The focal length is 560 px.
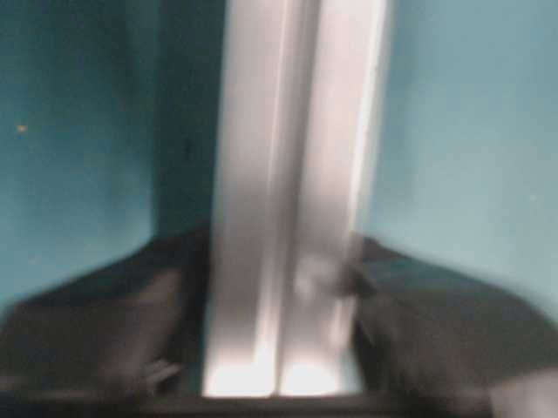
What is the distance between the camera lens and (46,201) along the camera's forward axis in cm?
17.4

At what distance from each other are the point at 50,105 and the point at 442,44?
4.68 inches

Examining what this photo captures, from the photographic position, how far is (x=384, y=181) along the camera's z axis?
0.176m

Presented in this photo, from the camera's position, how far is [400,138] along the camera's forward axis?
0.566ft

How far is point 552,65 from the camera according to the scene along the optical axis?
16.7 cm

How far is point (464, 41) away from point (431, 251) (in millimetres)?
67

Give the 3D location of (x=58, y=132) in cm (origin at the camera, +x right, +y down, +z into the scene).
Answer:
(-6.4, -2.2, 16.9)

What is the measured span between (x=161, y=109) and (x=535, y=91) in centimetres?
11.4

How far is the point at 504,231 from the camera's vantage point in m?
0.181

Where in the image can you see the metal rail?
(293, 201)

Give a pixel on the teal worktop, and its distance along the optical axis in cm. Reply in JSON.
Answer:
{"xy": [462, 131], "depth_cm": 17.2}

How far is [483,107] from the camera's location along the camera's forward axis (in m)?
0.171

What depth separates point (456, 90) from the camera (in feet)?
0.555

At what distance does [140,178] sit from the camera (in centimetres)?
17.3

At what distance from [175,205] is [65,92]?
47 millimetres

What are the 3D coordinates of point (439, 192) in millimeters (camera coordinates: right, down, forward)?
(55, -4, 177)
